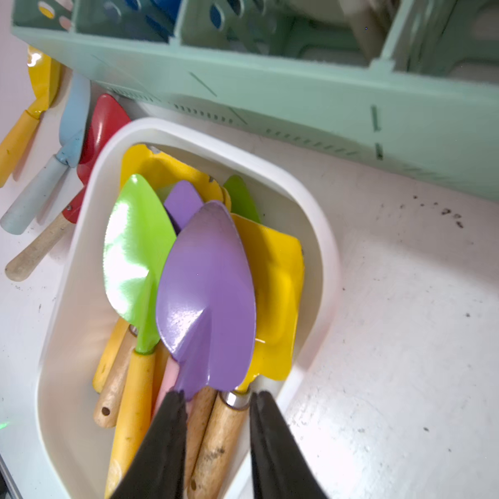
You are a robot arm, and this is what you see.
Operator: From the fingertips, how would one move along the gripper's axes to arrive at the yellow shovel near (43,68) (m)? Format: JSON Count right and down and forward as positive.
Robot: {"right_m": -0.201, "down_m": -0.117, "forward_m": 0.297}
